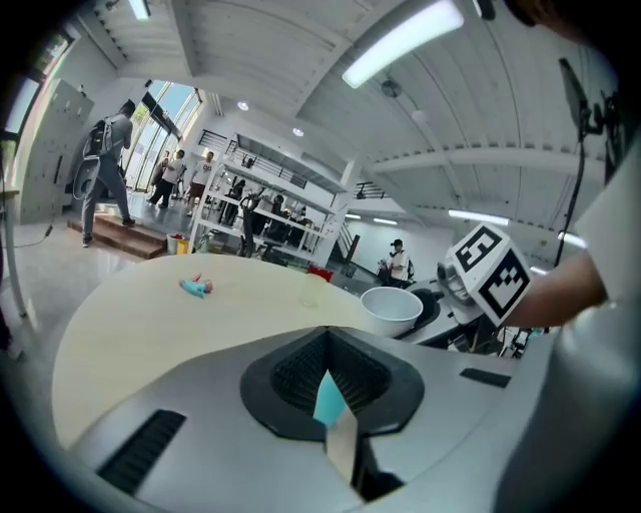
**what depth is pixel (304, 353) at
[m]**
0.078

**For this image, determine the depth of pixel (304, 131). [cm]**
226.4

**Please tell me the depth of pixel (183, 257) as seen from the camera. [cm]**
44.4

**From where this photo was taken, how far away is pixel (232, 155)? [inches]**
68.5

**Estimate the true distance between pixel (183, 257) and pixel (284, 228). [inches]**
95.9

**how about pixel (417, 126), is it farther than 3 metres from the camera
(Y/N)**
N.

